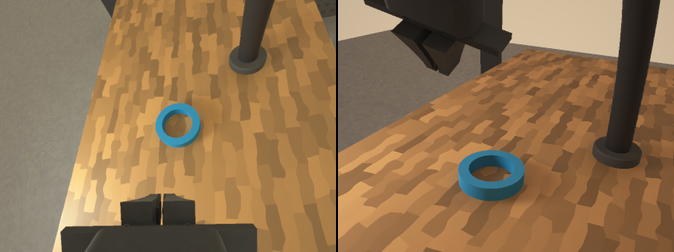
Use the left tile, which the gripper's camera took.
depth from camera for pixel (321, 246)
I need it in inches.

11.5 inches

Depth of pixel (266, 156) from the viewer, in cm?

36.6 centimeters

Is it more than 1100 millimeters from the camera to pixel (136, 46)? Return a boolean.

False

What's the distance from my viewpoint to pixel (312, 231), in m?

0.302 meters

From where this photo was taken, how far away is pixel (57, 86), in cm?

203.2 centimeters

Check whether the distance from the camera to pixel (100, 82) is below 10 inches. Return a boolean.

False

